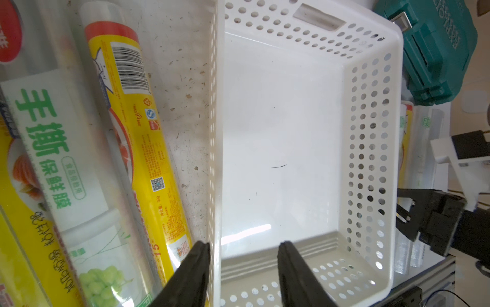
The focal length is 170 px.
Q: Distance the end effector must still advance to draw even with the yellow roll near 138,132?
A: 8.1 cm
Q: The yellow roll near 138,132 on the left side of the tool? (Y/N)
A: Y
